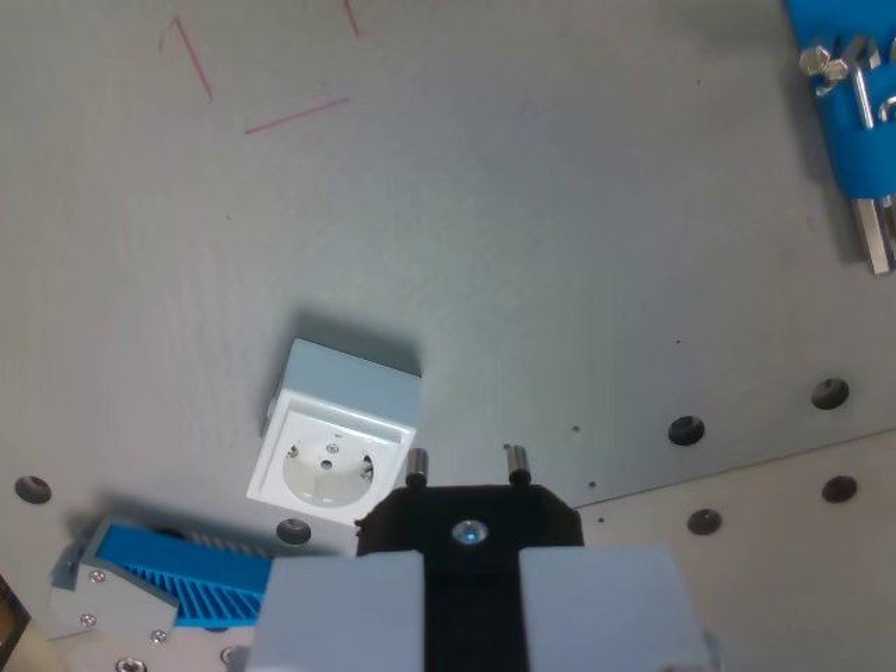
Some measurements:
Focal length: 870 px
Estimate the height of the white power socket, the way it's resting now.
2.0 inches
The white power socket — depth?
14.3 inches
